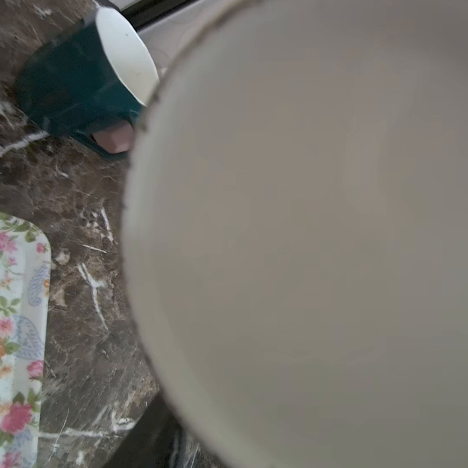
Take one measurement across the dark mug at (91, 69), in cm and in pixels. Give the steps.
Real size: about 12.1 cm
Edges: (61, 135), (118, 12)
Size in pixels = sqrt((118 - 61)^2 + (135 - 12)^2) = 136 px
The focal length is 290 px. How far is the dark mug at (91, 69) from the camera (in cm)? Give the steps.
Distance from the camera = focal length * real size / size in pixels = 290 * 12.1 / 136 = 25.8 cm
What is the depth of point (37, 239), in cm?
24.0
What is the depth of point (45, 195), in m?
0.27
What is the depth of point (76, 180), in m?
0.31
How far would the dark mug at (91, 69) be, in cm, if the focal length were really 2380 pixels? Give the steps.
Distance from the camera = focal length * real size / size in pixels = 2380 * 12.1 / 136 = 211.8 cm
